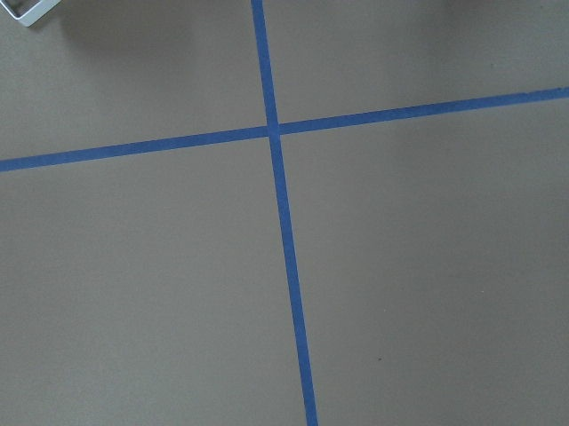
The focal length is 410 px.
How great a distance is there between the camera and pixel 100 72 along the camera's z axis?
36.6 centimetres

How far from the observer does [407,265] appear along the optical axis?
14.75 inches

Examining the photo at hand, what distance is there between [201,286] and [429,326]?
0.688ft

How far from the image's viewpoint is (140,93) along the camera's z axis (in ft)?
1.203

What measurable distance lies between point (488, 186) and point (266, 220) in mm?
204

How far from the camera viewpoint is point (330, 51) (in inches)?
14.62

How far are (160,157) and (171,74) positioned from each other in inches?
2.95

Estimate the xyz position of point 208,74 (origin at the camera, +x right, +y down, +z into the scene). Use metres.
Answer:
(-0.068, -0.126, 0.368)

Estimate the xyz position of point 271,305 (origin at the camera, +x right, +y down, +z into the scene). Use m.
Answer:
(-0.012, 0.081, 0.371)

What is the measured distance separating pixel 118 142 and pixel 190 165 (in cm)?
6.7

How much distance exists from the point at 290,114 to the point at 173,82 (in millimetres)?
107

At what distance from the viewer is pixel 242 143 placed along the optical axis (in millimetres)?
370

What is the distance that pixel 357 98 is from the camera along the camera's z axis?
372mm

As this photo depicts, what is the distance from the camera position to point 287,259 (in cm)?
37.1

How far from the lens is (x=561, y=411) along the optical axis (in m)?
0.379

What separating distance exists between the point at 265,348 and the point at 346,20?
0.997 ft

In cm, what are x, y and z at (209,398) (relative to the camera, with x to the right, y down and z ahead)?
(-6.8, 16.5, 37.1)

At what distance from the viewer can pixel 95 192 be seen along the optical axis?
366 millimetres
